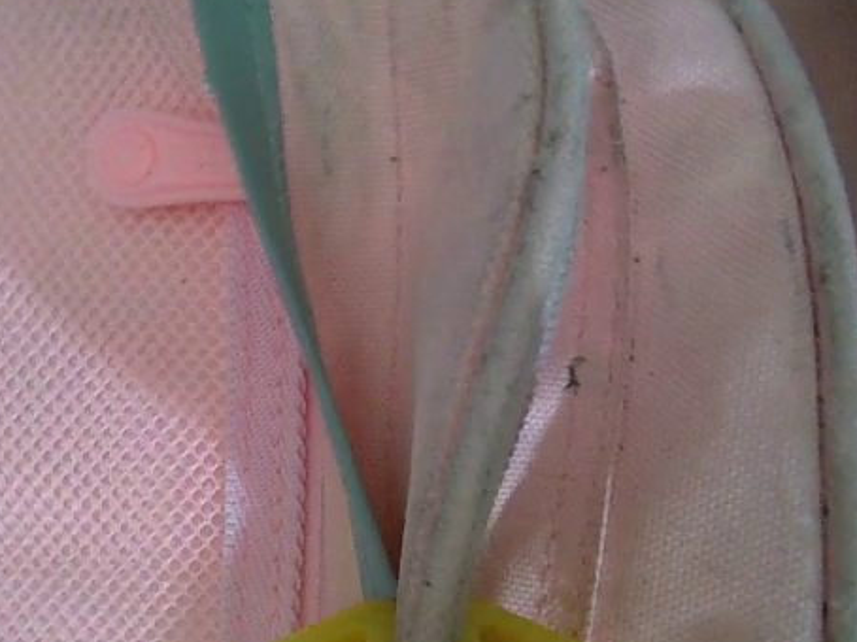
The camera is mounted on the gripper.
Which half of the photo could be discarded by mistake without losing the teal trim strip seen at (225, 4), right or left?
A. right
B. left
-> A
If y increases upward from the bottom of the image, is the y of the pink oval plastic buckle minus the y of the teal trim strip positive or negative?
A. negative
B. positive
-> A
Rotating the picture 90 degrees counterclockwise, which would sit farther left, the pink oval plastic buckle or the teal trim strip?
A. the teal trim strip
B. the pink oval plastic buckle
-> A
